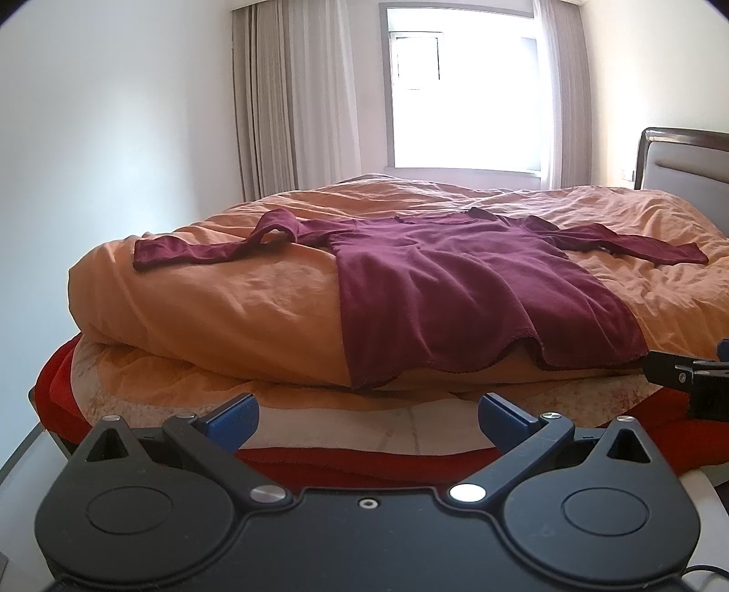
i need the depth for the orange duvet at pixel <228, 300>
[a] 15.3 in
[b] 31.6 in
a
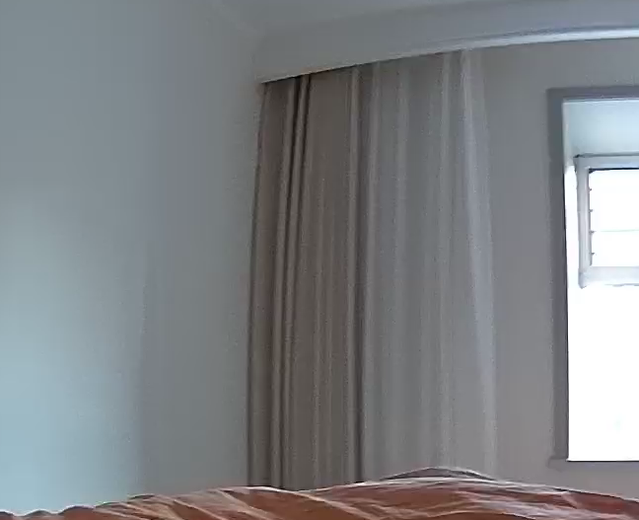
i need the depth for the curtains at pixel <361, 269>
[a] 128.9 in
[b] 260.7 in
a
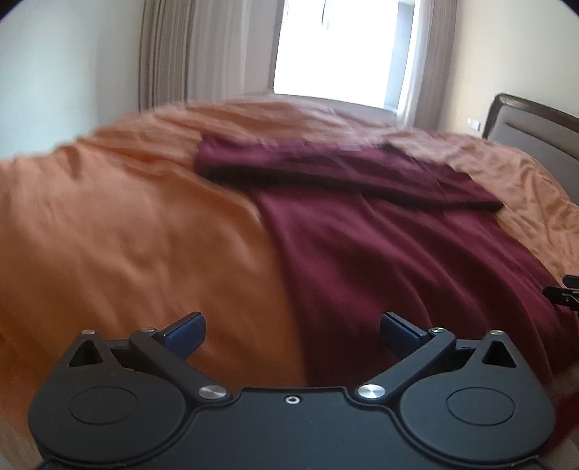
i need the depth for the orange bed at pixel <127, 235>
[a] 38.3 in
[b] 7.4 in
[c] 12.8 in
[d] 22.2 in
b
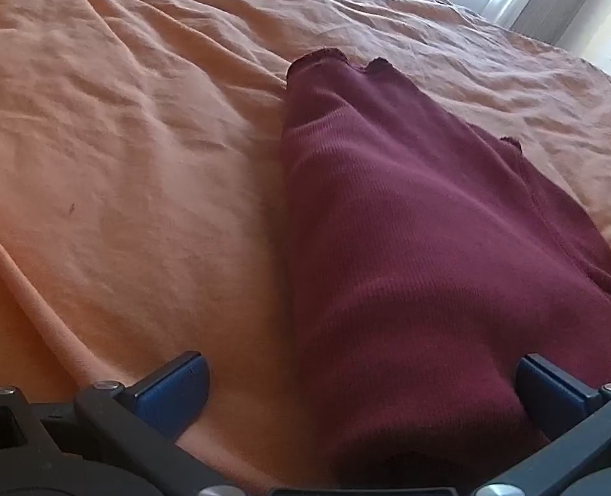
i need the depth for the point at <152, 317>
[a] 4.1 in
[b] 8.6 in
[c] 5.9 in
c
